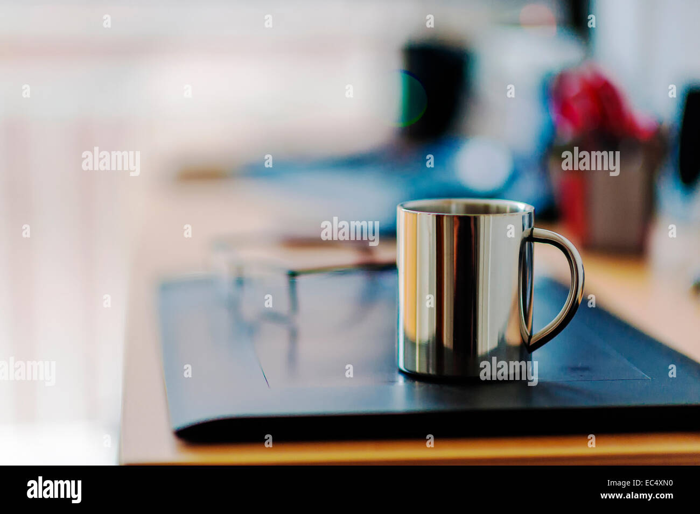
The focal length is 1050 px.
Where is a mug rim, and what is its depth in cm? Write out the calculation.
Location: (466, 201)
Opposite edges: (398, 205), (534, 208)
Size in pixels = √((534 − 398)² + (208 − 205)²) = 136 px
Physical size ≈ 7.5 cm
Depth = focal length × physical size / size in pixels = 1050 × 7.5 / 136 = 57.9 cm
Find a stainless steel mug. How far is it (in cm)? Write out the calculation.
Location: (471, 284)
Opposite edges: (440, 376), (501, 200)
Size in pixels = √((501 − 440)² + (376 − 200)²) = 186 px
Physical size ≈ 9.5 cm
Depth = focal length × physical size / size in pixels = 1050 × 9.5 / 186 = 53.6 cm
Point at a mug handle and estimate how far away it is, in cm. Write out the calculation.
Location: (573, 288)
Opposite edges: (547, 341), (560, 235)
Size in pixels = √((560 − 547)² + (341 − 235)²) = 107 px
Physical size ≈ 5.5 cm
Depth = focal length × physical size / size in pixels = 1050 × 5.5 / 107 = 54.0 cm
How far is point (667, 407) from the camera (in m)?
0.50
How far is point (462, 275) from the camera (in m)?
0.53
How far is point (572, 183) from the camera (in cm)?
87.8
